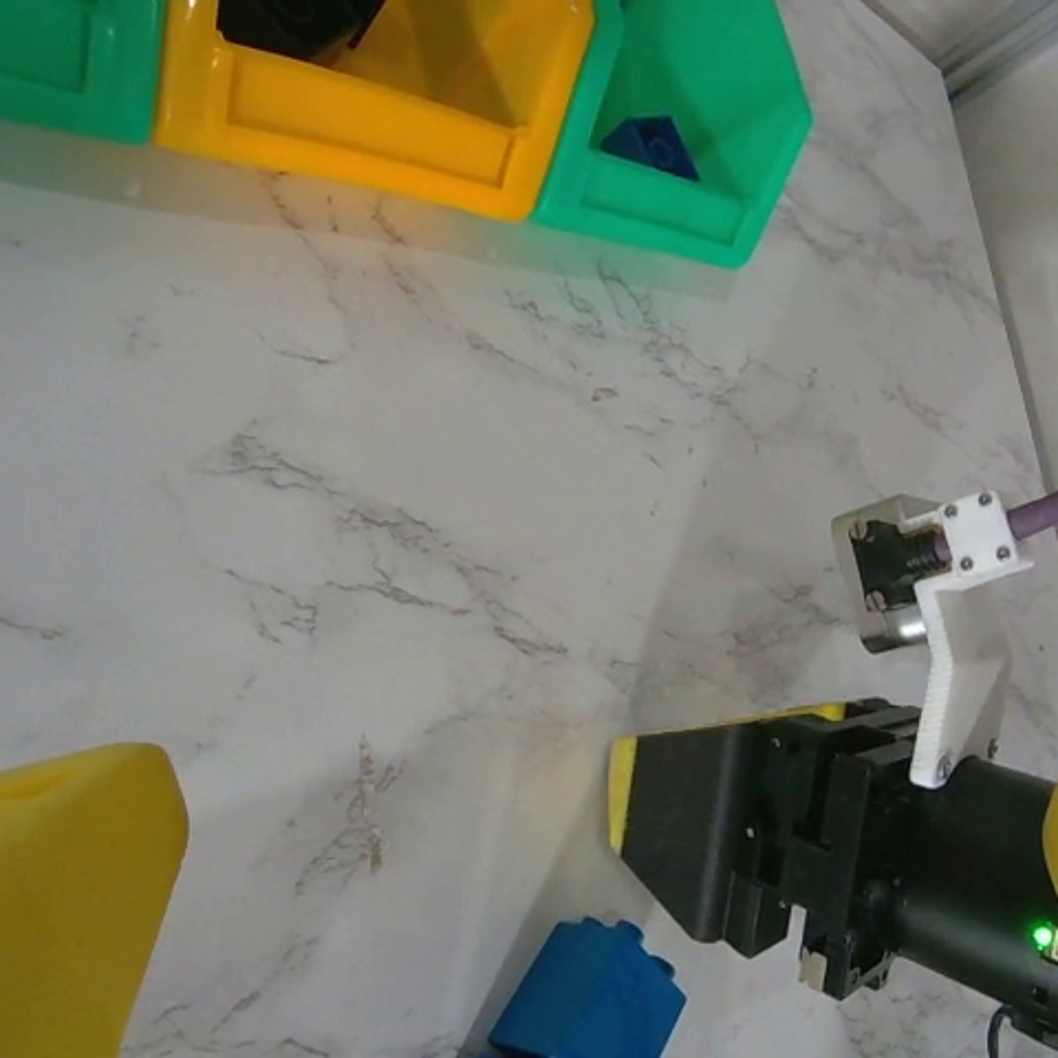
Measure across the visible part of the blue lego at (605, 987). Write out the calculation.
Physical span ≈ 4.5 cm
Edges: (519, 987), (677, 987)
Span in pixels = 677 - 519 = 158 px
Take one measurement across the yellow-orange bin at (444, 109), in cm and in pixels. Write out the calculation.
Physical span ≈ 12.0 cm
Edges: (159, 110), (563, 110)
Span in pixels = 563 - 159 = 404 px
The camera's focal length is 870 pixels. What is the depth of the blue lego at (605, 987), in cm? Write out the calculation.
Depth = focal length × physical span / span in pixels = 870 × 4.5 / 158 = 24.8 cm
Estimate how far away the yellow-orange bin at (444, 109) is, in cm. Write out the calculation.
Depth = focal length × physical span / span in pixels = 870 × 12.0 / 404 = 25.8 cm
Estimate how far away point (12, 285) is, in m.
0.21
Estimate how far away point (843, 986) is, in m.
0.20
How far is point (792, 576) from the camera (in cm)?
39.0
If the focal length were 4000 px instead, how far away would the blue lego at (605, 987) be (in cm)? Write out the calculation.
Depth = focal length × physical span / span in pixels = 4000 × 4.5 / 158 = 113.9 cm
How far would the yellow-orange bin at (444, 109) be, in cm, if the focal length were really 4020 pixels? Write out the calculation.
Depth = focal length × physical span / span in pixels = 4020 × 12.0 / 404 = 119.4 cm
